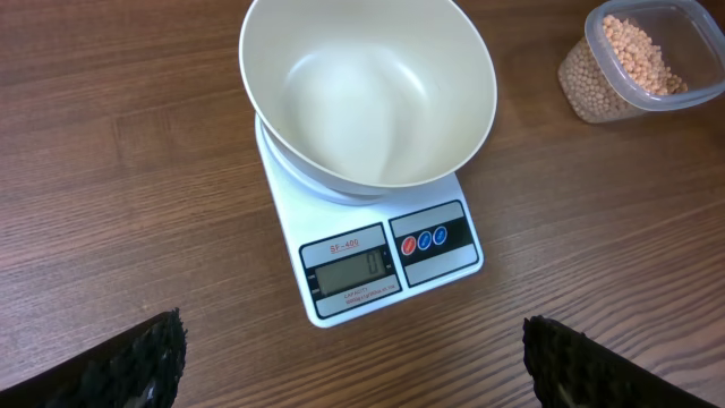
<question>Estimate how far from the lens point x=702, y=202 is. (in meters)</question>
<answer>0.403 meters from the camera.</answer>
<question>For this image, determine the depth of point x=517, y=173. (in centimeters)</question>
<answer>Maybe 35.6 centimeters.</answer>
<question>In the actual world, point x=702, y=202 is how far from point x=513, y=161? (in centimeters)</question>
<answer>That's roughly 23.6 centimeters.</answer>
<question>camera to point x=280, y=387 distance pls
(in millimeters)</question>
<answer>257 millimeters or so.</answer>
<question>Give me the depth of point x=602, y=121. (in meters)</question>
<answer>Roughly 0.382 meters.</answer>
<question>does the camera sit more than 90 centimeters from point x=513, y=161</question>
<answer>no</answer>
